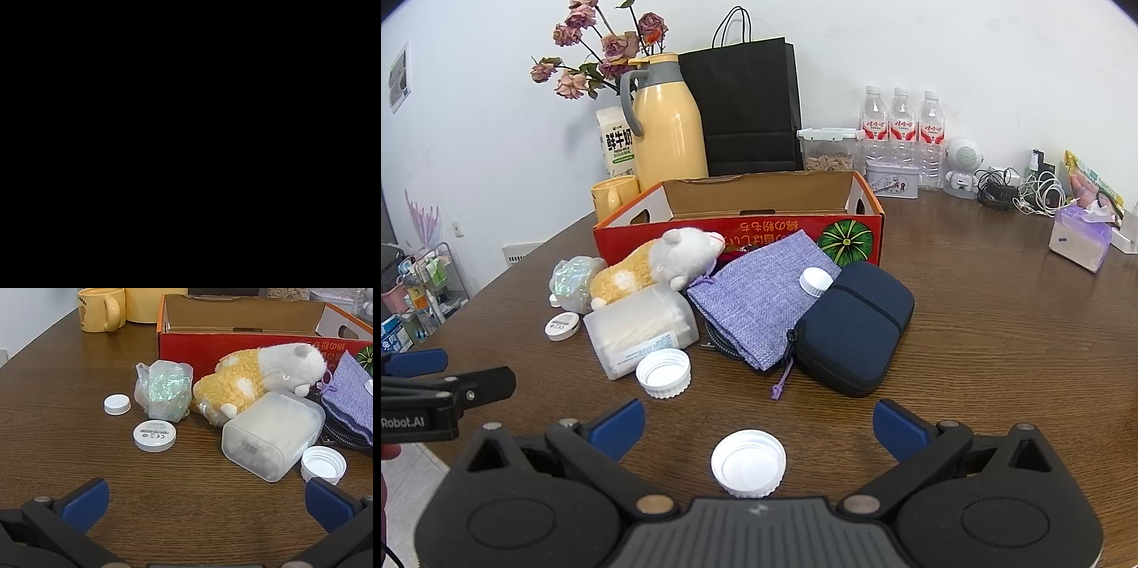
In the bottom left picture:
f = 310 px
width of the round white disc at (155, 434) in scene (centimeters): 4.0
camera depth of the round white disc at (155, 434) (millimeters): 286
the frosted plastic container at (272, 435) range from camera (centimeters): 24.5
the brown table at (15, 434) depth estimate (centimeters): 28.8
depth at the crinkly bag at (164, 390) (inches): 11.4
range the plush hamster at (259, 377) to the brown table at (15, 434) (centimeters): 26.7
